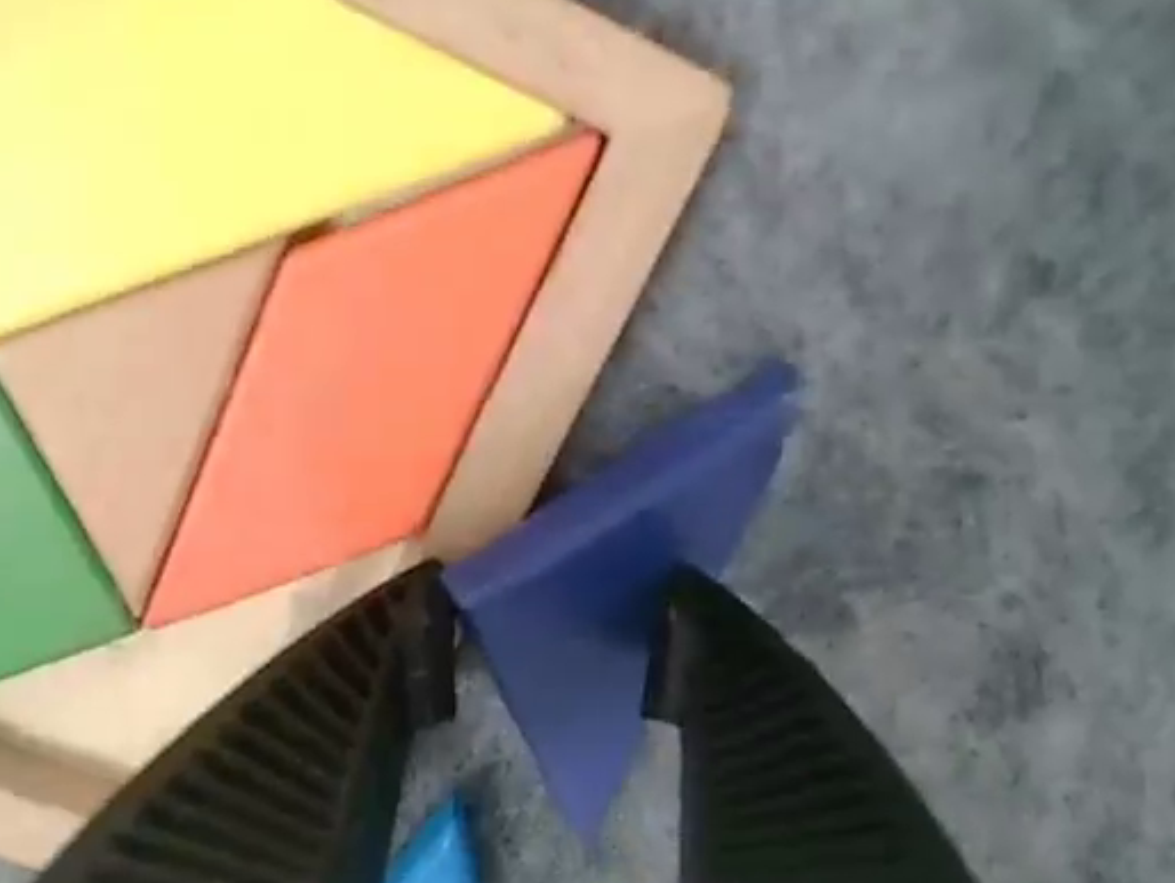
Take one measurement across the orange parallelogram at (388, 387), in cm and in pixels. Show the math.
Actual span ≈ 2.5 cm
Edges: (258, 325), (470, 426)
Apparent span = √((470 - 258)² + (426 - 325)²) = 235 px
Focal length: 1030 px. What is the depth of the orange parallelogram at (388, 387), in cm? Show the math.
Distance from the camera = focal length · actual span / apparent span = 1030 · 2.5 / 235 = 11.0 cm
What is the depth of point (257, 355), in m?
0.111
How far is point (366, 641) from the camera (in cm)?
10.9
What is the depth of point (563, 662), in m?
0.120
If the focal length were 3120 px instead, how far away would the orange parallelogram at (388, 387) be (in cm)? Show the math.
Distance from the camera = focal length · actual span / apparent span = 3120 · 2.5 / 235 = 33.2 cm
